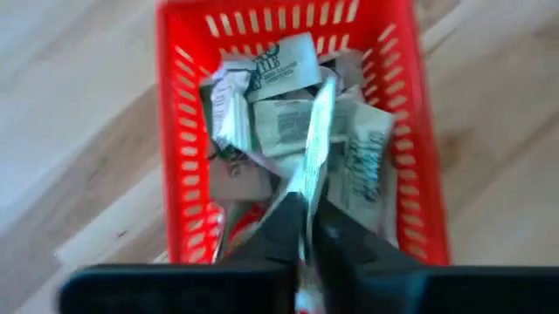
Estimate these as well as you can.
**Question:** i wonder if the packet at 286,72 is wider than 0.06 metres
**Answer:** no

